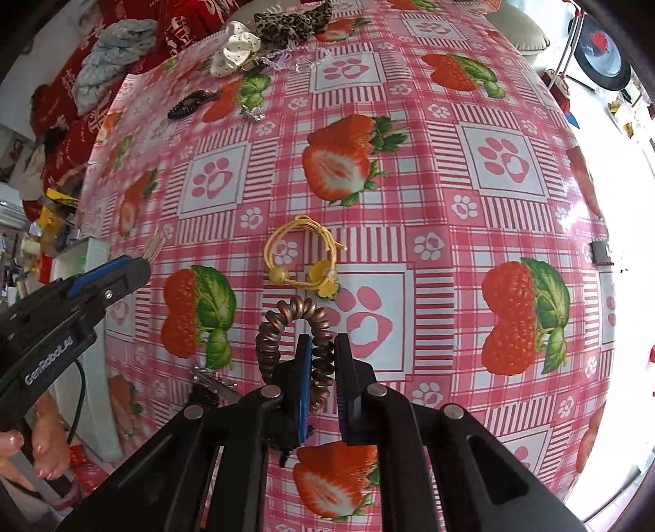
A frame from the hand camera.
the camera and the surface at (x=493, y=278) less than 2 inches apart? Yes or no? no
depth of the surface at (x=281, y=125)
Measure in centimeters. 19.6 centimeters
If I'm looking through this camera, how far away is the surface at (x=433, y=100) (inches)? 6.5 inches
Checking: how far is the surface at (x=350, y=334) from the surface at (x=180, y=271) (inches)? 6.1 inches
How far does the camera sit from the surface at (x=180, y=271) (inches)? 7.8 inches
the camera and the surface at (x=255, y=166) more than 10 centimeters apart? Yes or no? yes
